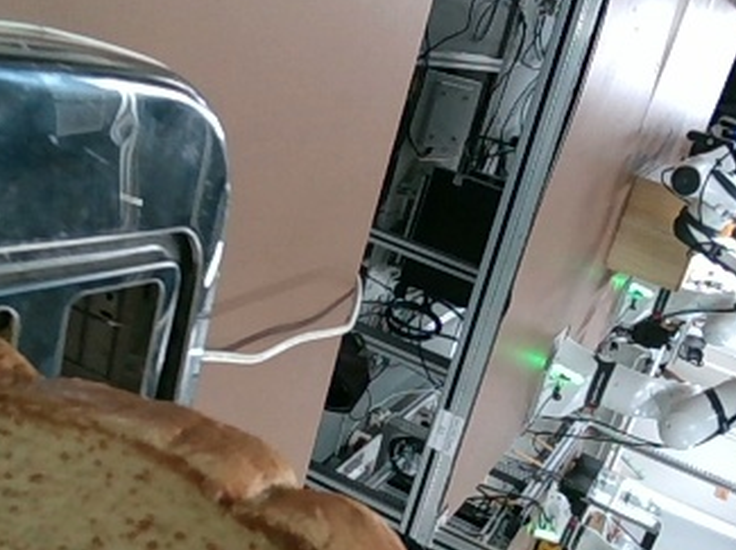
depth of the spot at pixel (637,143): 2.0 meters.
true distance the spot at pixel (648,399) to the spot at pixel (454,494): 0.7 meters.
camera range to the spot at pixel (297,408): 0.8 meters.
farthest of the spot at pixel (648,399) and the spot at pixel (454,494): The spot at pixel (648,399).
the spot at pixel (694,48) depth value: 2.2 meters.
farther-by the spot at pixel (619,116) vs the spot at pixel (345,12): 1.1 meters.
